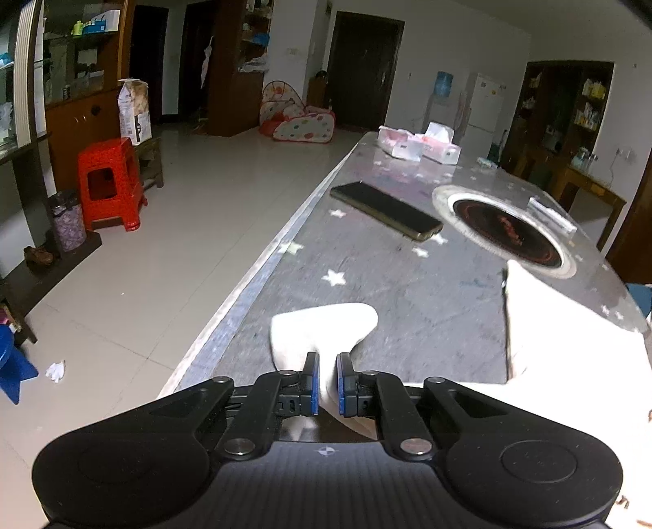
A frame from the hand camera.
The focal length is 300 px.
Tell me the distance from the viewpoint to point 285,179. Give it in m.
2.3 m
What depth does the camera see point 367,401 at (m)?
0.1 m
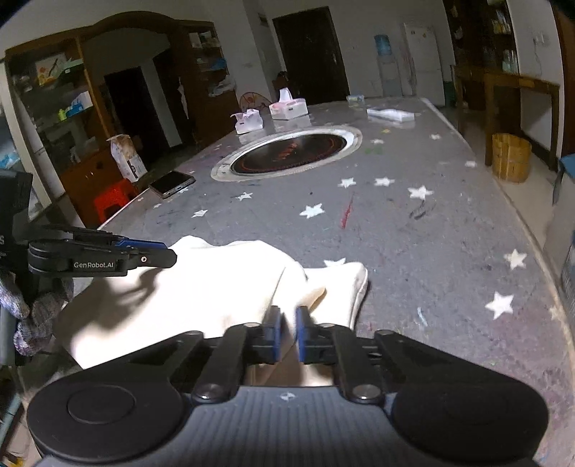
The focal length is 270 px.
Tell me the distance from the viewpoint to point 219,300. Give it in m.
0.2 m
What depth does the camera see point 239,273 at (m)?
0.2 m
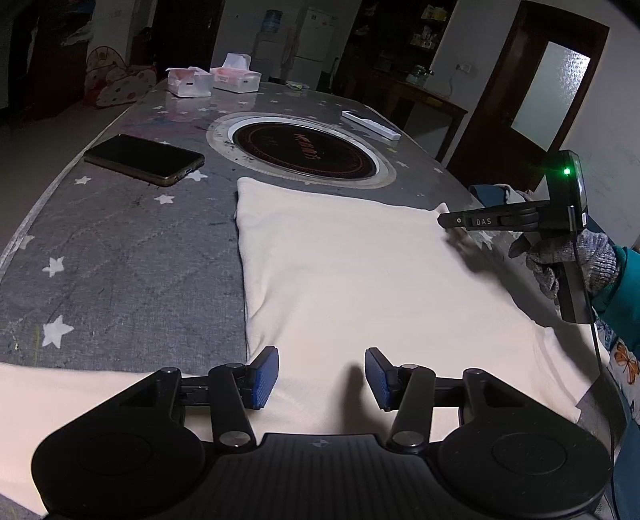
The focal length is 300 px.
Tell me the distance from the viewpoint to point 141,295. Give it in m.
0.2 m
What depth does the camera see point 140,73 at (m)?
2.1 m
